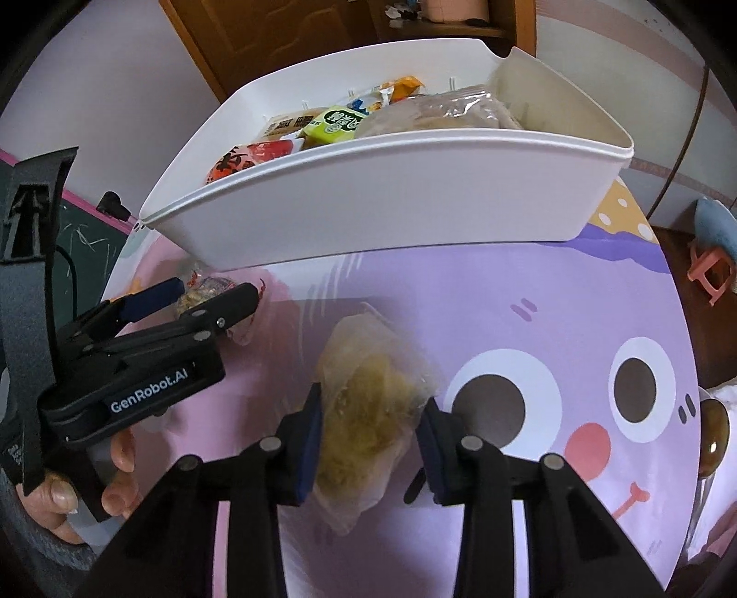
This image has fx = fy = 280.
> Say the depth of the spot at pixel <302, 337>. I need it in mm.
173mm
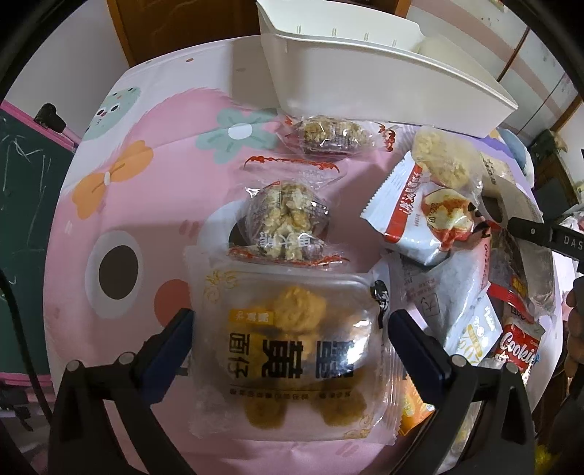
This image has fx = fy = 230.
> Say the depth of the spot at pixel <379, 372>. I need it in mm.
83mm
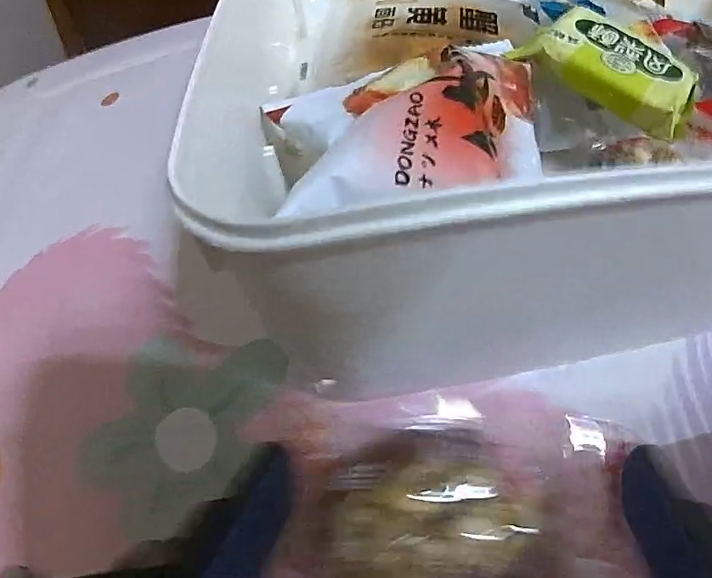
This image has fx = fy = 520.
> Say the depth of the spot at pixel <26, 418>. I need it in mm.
163mm
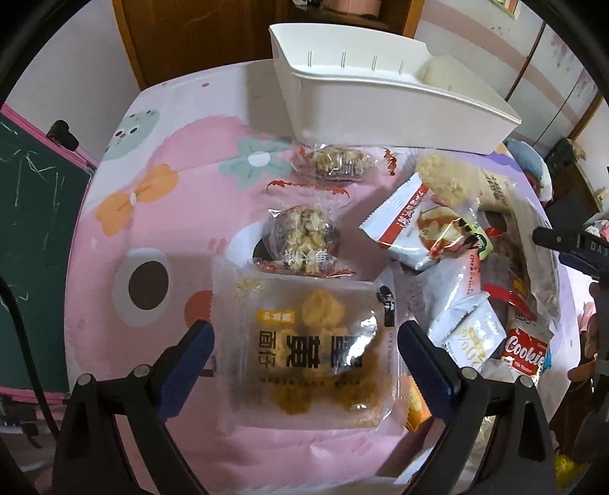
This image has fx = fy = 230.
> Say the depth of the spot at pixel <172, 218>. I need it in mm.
180mm
